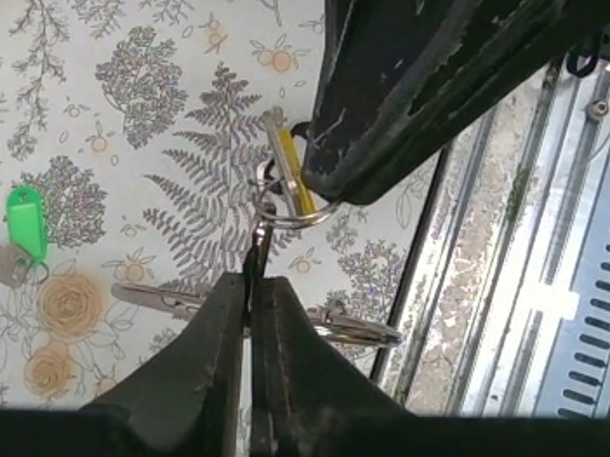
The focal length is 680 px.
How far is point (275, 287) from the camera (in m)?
0.128
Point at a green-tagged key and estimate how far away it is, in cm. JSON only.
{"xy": [25, 225], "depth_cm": 40.3}
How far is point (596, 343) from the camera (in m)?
0.388
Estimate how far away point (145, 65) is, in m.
0.415
